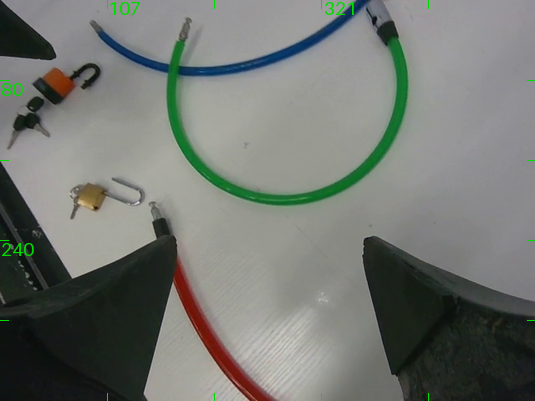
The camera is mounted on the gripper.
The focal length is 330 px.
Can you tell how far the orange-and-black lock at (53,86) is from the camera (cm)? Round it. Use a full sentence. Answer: The z-distance from the camera to the orange-and-black lock at (53,86) is 46 centimetres.
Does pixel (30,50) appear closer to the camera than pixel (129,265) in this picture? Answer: nope
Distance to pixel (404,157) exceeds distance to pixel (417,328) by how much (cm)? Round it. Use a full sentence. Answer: Pixel (404,157) is farther from the camera than pixel (417,328) by 26 centimetres.
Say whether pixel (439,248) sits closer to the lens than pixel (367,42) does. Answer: yep
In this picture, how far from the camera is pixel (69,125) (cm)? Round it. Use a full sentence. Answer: Pixel (69,125) lies at roughly 46 centimetres from the camera.
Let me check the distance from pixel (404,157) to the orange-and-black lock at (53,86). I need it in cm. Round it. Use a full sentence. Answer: From pixel (404,157) to the orange-and-black lock at (53,86) it is 48 centimetres.
